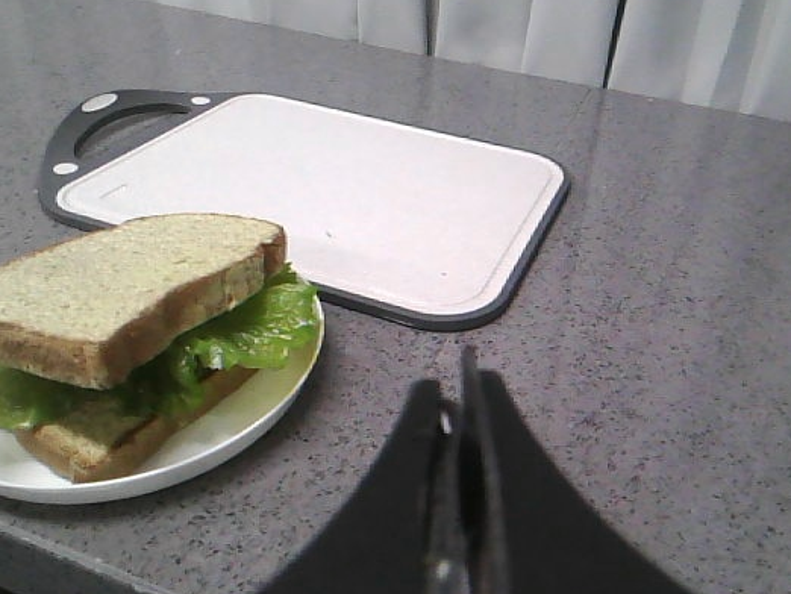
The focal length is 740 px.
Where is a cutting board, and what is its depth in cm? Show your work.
Position in the image: (415, 225)
Edge pixels: (49, 144), (533, 252)
Size in the image = √((533 − 49)² + (252 − 144)²) = 496 px
Physical size ≈ 35.6 cm
Distance from the camera = focal length × physical size / size in the image = 740 × 35.6 / 496 = 53.1 cm
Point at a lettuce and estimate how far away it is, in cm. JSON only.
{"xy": [258, 334], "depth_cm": 33.4}
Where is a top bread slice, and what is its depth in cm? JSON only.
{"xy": [79, 311], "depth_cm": 29.1}
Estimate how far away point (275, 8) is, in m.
0.863
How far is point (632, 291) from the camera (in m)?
0.461
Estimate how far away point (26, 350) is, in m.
0.277
